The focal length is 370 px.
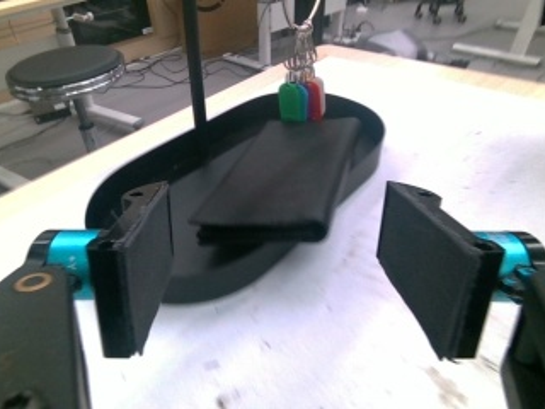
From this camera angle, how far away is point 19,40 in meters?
1.643

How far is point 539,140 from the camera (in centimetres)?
38.8

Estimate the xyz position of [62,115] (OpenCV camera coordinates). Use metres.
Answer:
(-1.092, -0.464, 1.831)

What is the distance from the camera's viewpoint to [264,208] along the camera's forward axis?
243 mm

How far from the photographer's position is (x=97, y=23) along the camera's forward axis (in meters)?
2.218

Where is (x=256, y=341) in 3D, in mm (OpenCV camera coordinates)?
(-10, 80, 217)

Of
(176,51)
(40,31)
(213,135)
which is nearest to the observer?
(213,135)

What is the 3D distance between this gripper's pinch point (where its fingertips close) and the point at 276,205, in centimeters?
13.2

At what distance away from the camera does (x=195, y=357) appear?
0.684ft

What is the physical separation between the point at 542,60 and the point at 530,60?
91mm

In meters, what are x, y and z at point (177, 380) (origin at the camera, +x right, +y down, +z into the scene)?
(-0.052, 0.096, 0.197)

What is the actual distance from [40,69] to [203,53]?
164.1cm

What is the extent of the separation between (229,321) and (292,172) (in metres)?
0.118

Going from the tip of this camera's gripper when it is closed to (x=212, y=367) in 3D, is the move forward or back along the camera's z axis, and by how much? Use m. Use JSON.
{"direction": "forward", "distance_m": 0.090}

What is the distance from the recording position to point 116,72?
3.222 ft

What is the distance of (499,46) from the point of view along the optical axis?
2511mm

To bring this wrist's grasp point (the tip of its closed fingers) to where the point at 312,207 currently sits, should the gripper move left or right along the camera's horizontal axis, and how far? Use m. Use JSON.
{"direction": "right", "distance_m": 0.024}

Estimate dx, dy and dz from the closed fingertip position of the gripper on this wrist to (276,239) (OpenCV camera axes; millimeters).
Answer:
(2, 14, 118)

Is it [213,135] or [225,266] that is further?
[213,135]

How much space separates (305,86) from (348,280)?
0.202 m

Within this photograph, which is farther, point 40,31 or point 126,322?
point 40,31

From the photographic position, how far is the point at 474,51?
2448 millimetres

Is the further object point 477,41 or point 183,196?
point 477,41

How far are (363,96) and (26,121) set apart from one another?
194.8 cm

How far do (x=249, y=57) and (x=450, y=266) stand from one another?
2589mm

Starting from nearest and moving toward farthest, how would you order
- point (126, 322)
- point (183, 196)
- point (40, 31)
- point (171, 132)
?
point (126, 322)
point (183, 196)
point (171, 132)
point (40, 31)

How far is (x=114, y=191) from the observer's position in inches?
11.71
